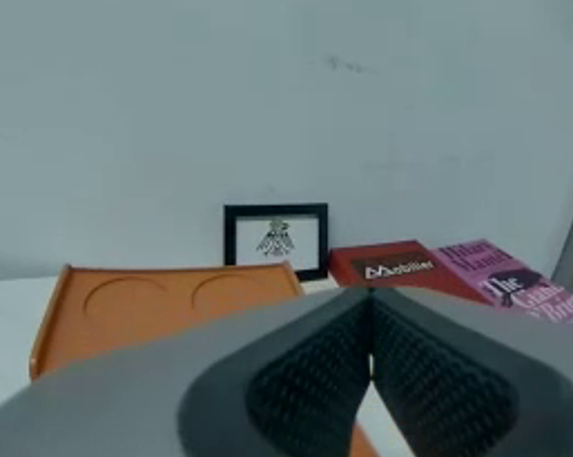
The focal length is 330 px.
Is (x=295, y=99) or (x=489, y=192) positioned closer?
(x=295, y=99)

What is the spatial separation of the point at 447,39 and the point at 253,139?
353mm

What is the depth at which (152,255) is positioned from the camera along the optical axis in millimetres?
482

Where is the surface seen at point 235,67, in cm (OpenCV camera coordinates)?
(-7.0, -19.3, 38.5)

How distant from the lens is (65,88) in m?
0.346

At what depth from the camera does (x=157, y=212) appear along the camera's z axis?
17.85 inches

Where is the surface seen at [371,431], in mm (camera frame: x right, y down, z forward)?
(74, 203, 321)

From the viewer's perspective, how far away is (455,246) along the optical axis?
582 mm

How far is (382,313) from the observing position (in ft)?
0.335

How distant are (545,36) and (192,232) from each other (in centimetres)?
77.6

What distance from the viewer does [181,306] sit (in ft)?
1.154

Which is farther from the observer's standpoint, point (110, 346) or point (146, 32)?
point (146, 32)

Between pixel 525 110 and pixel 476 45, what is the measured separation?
0.746ft

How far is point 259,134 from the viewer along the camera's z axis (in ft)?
1.441

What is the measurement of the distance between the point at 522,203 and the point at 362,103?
558mm

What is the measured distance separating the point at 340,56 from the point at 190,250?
0.345 metres

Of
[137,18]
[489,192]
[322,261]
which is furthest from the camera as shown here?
[489,192]

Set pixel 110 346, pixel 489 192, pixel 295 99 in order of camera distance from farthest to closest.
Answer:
pixel 489 192 → pixel 295 99 → pixel 110 346

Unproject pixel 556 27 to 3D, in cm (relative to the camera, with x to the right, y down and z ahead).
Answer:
(58.5, -40.9, 49.0)

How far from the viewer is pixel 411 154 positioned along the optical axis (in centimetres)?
53.1

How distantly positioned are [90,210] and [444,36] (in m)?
0.580

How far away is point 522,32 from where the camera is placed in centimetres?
47.2

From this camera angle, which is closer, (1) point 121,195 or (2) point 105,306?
(2) point 105,306
